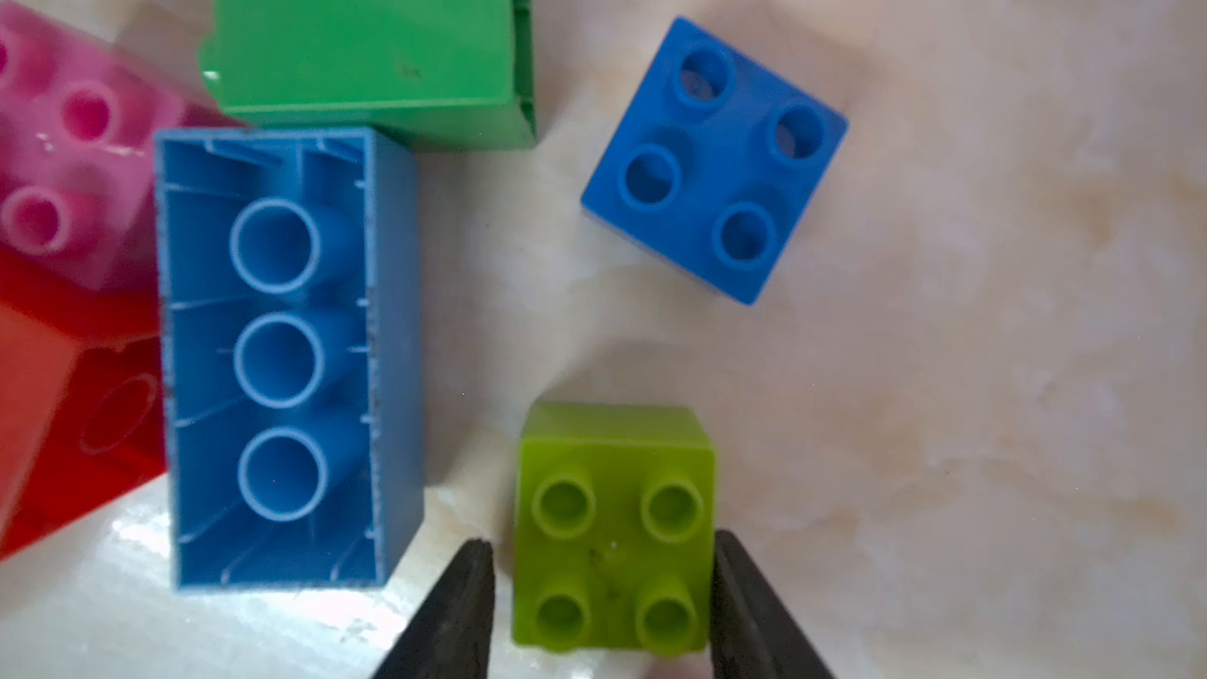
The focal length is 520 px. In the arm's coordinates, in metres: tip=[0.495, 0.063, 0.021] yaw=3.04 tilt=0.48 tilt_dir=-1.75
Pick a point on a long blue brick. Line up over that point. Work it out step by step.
Long blue brick: pixel (287, 356)
Where the gripper would land: (601, 567)
Offset right in the picture ≈ -0.048 m
Offset up in the picture ≈ 0.037 m
Picture right, in the arm's axes = (cos(yaw), sin(yaw)) = (cos(3.04), sin(3.04)) = (-0.995, 0.101)
Picture up, in the arm's axes = (-sin(yaw), cos(yaw)) = (-0.101, -0.995)
Move = offset right · picture right + offset up · picture up = -0.048 · (-0.995, 0.101) + 0.037 · (-0.101, -0.995) = (0.044, -0.042) m
Goal = tip + move = (0.495, 0.063) + (0.044, -0.042) = (0.539, 0.021) m
Distance to move = √(0.044² + (-0.042)²) = 0.061 m
Lined up before the move (within 0.02 m)? 0.061 ≥ 0.02, so no
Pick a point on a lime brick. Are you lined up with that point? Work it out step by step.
Lime brick: pixel (614, 523)
Where the gripper would land: (601, 567)
Offset right in the picture ≈ 0.002 m
Offset up in the picture ≈ 0.013 m
Picture right, in the arm's axes = (cos(yaw), sin(yaw)) = (cos(3.04), sin(3.04)) = (-0.995, 0.101)
Picture up, in the arm's axes = (-sin(yaw), cos(yaw)) = (-0.101, -0.995)
Move = offset right · picture right + offset up · picture up = 0.002 · (-0.995, 0.101) + 0.013 · (-0.101, -0.995) = (-0.003, -0.013) m
Goal = tip + move = (0.495, 0.063) + (-0.003, -0.013) = (0.492, 0.050) m
Distance to move = √((-0.003)² + (-0.013)²) = 0.013 m
Lined up (within 0.02 m)? 0.013 < 0.02, so yes
